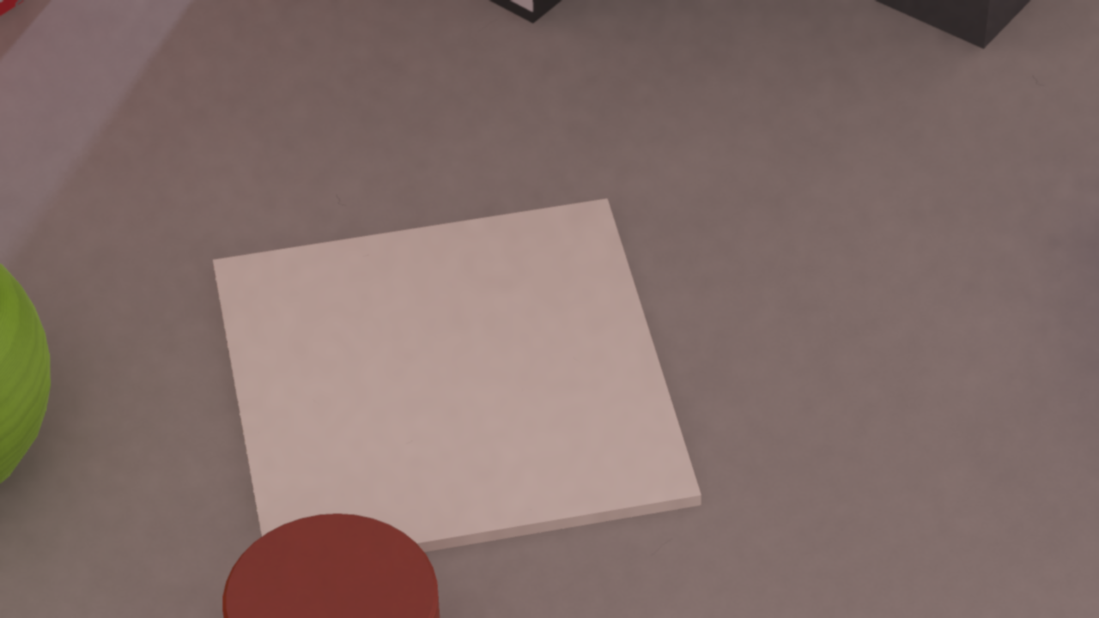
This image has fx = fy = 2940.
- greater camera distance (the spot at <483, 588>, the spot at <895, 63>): The spot at <895, 63>
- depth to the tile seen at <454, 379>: 744 mm
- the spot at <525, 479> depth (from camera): 720 mm
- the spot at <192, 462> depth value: 731 mm
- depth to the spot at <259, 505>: 716 mm
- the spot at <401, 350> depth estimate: 751 mm
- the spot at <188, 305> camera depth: 769 mm
